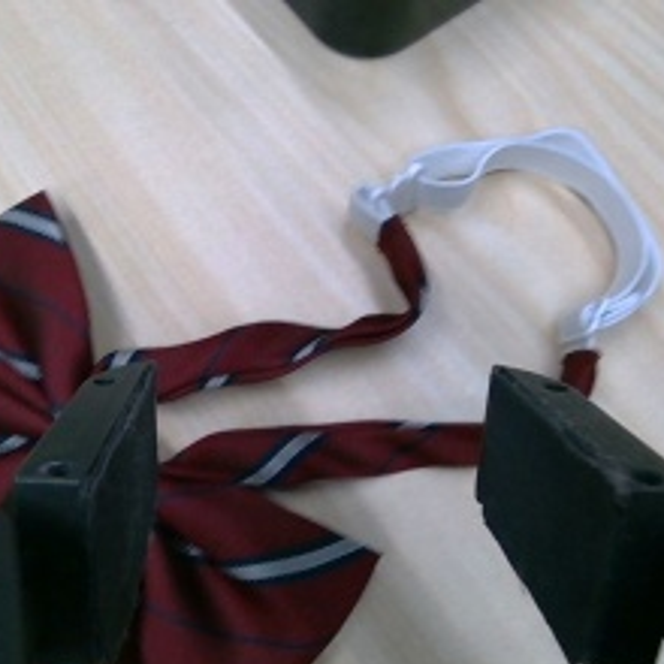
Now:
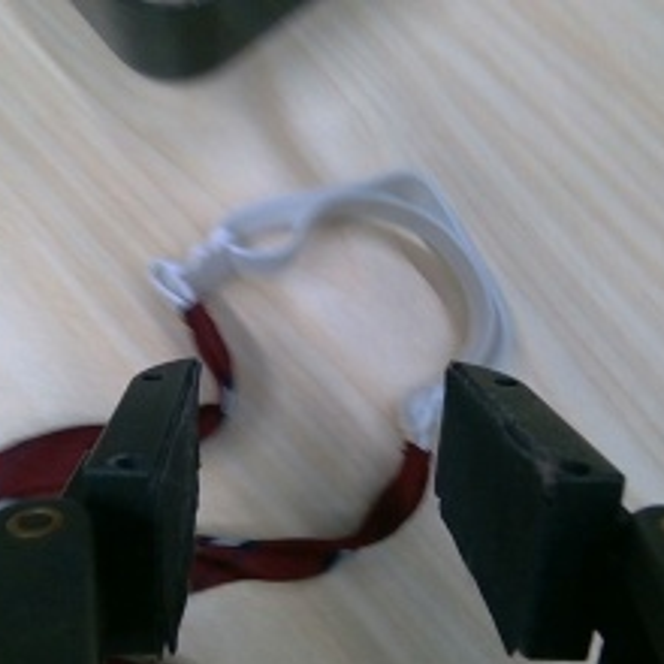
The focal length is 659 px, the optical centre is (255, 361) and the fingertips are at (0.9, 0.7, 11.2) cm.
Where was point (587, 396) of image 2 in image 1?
out of view
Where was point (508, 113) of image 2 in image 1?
[642, 95]
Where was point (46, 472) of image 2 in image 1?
[252, 355]
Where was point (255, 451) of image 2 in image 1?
[427, 356]
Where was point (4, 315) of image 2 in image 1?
[212, 229]
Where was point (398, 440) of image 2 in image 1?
[558, 354]
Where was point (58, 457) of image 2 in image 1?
[266, 345]
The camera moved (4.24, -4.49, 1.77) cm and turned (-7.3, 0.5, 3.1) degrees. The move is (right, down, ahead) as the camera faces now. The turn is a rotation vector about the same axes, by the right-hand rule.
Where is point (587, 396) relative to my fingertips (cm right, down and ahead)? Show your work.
Same point in image 1: out of view, so can't triangulate
Estimated depth ≈ 15.1 cm
Right of the camera = (x − centre x) × depth ÷ focal length = (587 − 255) × 15.1 ÷ 659 = 7.6 cm
Down from the camera = (y − centre y) × depth ÷ focal length = (396 − 361) × 15.1 ÷ 659 = 0.8 cm
Offset = (right, down, depth) − fingertips = (7.6, 0.8, 15.1) − (0.9, 0.7, 11.2) = (6.7, 0.1, 3.9) cm
Is that point where the fingertips would close? no
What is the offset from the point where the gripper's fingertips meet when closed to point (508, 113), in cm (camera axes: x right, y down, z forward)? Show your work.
Same point in image 1: (642, 95)
Lens distortion: small
Without the rotation = (642, 95) rotated by (7.3, -0.5, -3.1) degrees = (641, -29)
Disparity in y = -29 − 113 = -142 px
Pixels from centre = -29 − 361 = -390 px
Depth = (focal length × move down − pixels from centre × move ahead) ÷ disparity = (659 × (-4.49) − (-390) × 1.77) ÷ (-142) = (-2958.91 − (-690.3)) ÷ (-142) = -2268.61 ÷ (-142) = 16.0 cm
Right of the camera = (x − centre x) × depth ÷ focal length = (508 − 255) × 16.0 ÷ 659 = 6.1 cm
Down from the camera = (y − centre y) × depth ÷ focal length = (113 − 361) × 16.0 ÷ 659 = -6.0 cm
Offset = (right, down, depth) − fingertips = (6.1, -6.0, 16.0) − (0.9, 0.7, 11.2) = (5.2, -6.7, 4.8) cm
Is that point where the fingertips would close? no
